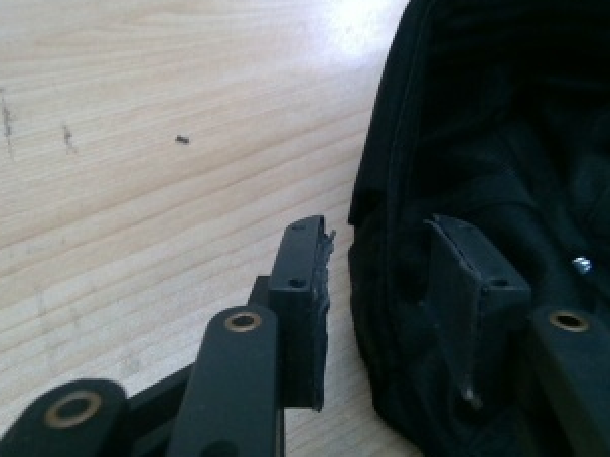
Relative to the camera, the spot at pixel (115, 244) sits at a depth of 16 cm.
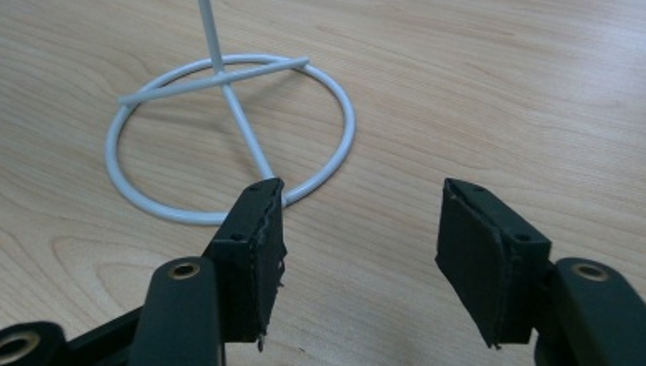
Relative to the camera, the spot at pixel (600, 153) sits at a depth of 19 cm.
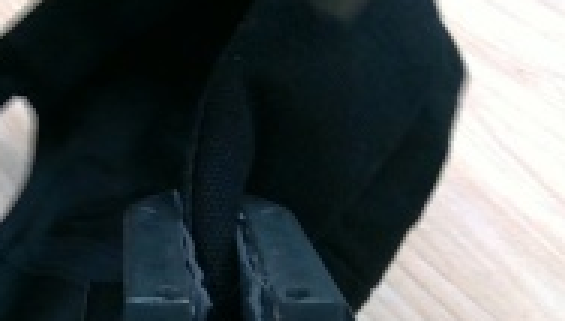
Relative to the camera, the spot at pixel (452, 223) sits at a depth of 28 cm.
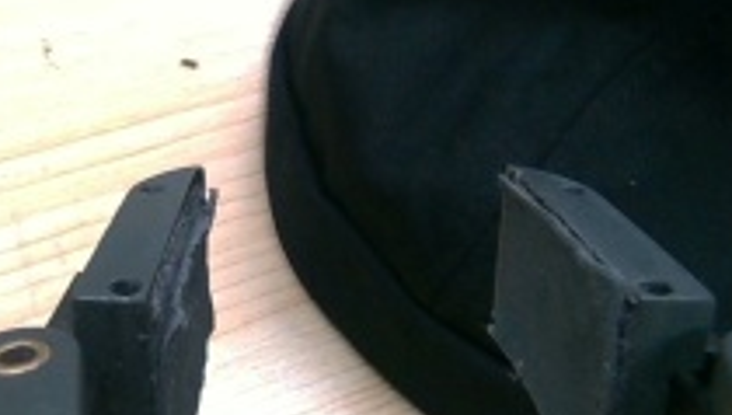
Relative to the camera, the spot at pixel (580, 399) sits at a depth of 8 cm.
